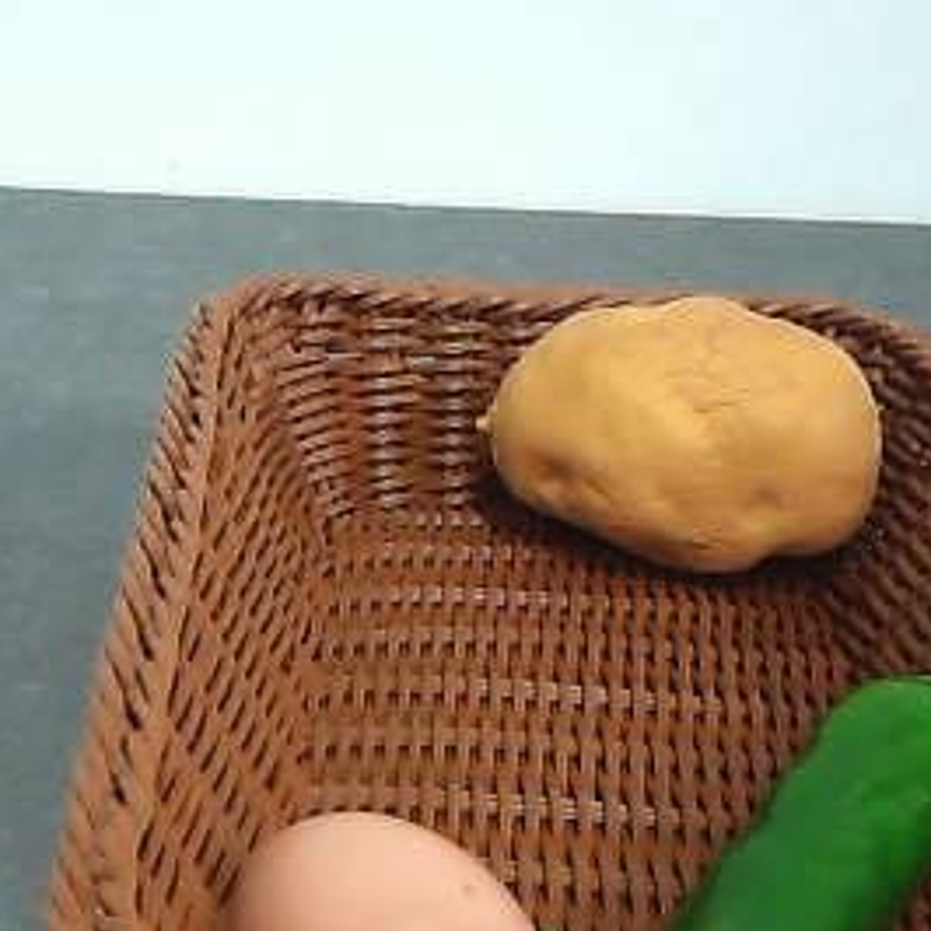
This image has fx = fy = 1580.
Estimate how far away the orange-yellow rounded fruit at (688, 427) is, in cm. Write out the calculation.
Real size ~ 9.1 cm
Edge pixels: (519, 360), (870, 500)
Size in pixels = sqrt((870 - 519)**2 + (500 - 360)**2) = 378 px
Distance from the camera = focal length * real size / size in pixels = 1580 * 9.1 / 378 = 38.0 cm
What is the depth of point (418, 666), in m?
0.369
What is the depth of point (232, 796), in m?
0.285
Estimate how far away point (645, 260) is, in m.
0.659
